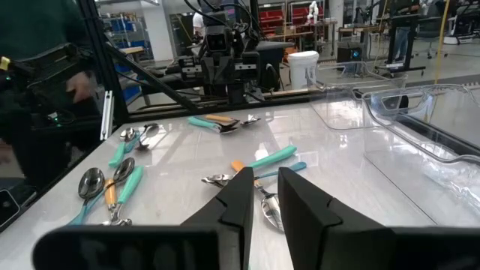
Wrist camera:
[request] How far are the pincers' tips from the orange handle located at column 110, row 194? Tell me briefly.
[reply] Approximately 34.3 centimetres.
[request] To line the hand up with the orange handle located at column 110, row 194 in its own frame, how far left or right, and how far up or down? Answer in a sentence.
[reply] It's 21.3 centimetres left and 15.7 centimetres down in the gripper's frame.
